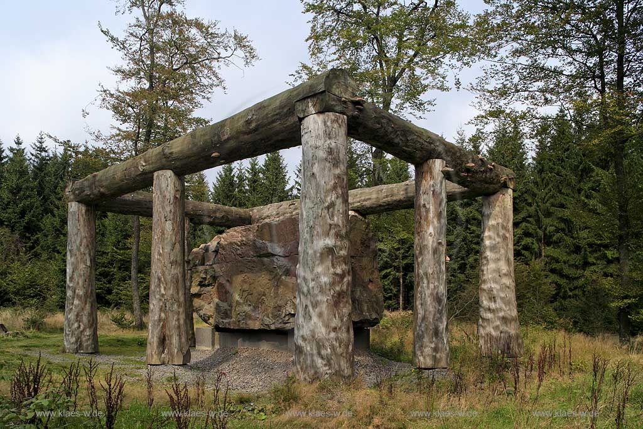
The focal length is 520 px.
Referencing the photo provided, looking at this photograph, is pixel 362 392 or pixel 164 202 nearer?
pixel 362 392

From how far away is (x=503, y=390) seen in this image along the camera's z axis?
612cm

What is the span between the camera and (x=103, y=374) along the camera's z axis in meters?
7.45

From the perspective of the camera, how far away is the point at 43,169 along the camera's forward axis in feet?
114

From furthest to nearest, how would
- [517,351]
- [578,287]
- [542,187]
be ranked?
[542,187]
[578,287]
[517,351]

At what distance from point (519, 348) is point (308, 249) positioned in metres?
5.49

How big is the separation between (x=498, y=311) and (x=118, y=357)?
6999 mm

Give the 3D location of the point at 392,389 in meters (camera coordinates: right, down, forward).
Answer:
(0.75, 1.84, 5.46)

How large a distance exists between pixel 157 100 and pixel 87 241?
24.4 ft

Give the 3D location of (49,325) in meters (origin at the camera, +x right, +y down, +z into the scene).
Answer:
(-7.61, 3.12, 14.56)

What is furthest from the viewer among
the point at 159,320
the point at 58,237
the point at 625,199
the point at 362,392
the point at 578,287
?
the point at 58,237

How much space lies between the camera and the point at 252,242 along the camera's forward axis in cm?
949

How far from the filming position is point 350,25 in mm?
15688

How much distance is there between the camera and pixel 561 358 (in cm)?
891

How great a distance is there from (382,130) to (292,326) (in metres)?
3.82

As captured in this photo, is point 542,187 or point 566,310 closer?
point 566,310

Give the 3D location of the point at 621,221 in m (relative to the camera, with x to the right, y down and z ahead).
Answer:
(7.17, 0.16, 12.39)

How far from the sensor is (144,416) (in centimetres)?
450

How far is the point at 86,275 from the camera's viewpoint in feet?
33.6

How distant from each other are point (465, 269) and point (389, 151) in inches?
698

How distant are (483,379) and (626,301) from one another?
22.5 feet

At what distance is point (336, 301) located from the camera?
537 cm

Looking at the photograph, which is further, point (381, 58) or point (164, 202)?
point (381, 58)
